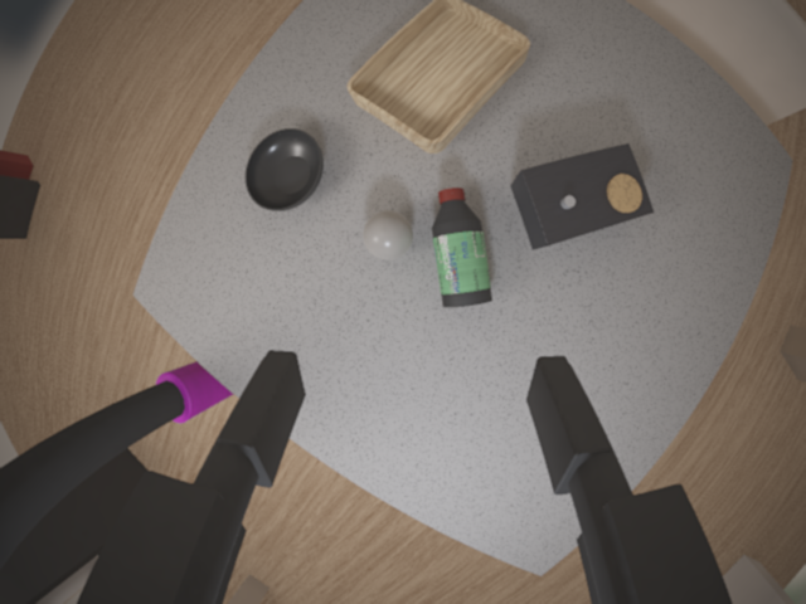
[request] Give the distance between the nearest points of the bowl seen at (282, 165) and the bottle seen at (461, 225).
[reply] roughly 14.3 cm
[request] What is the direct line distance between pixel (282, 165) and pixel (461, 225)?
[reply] roughly 26.0 cm
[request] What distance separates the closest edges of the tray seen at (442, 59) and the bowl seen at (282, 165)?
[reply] roughly 7.3 cm
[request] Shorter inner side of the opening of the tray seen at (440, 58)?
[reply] roughly 13.9 cm
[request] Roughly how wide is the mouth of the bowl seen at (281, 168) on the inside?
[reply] roughly 10.6 cm
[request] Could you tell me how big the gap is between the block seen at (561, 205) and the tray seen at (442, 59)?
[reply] roughly 9.2 cm
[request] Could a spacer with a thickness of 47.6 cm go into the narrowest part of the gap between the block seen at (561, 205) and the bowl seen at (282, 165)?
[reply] no
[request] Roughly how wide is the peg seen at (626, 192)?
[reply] roughly 4.1 cm
